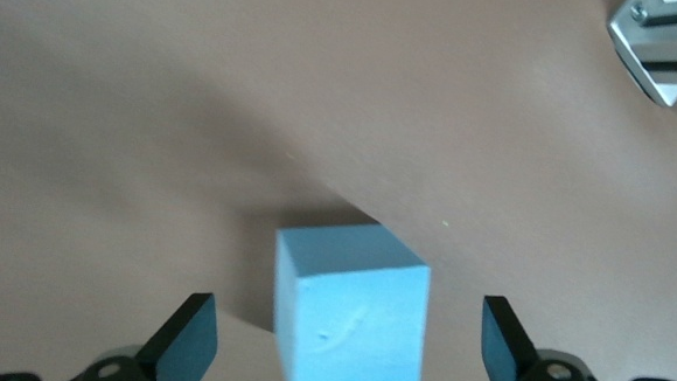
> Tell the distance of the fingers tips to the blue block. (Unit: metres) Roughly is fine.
0.03 m.
